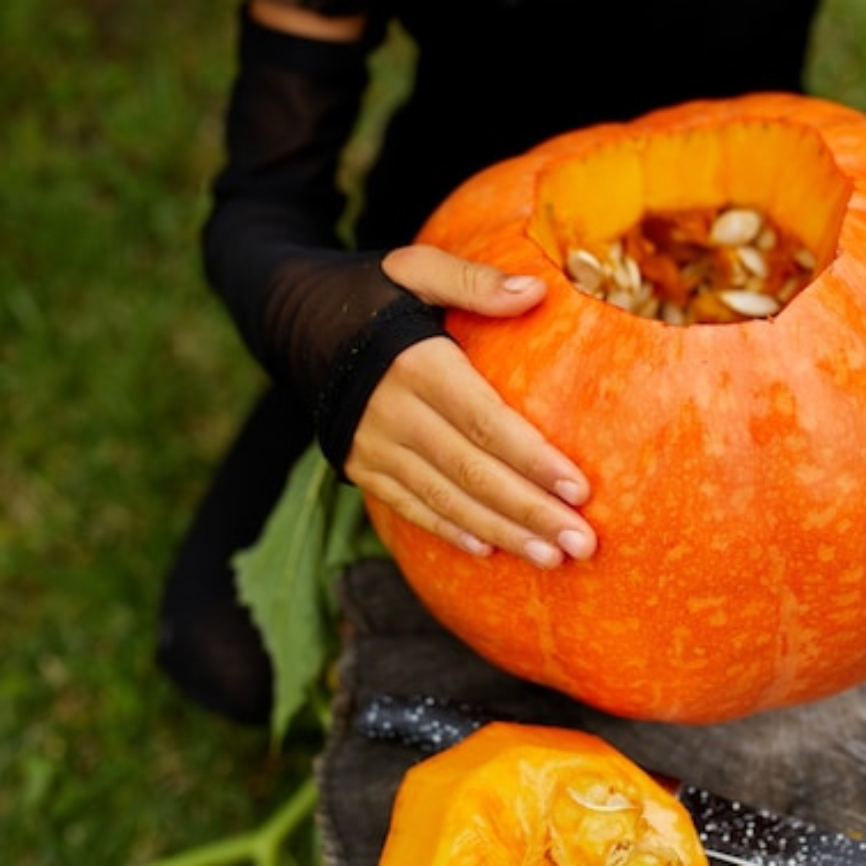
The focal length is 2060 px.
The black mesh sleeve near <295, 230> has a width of 9 centimeters.
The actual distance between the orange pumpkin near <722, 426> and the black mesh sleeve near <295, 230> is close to 32 centimeters.
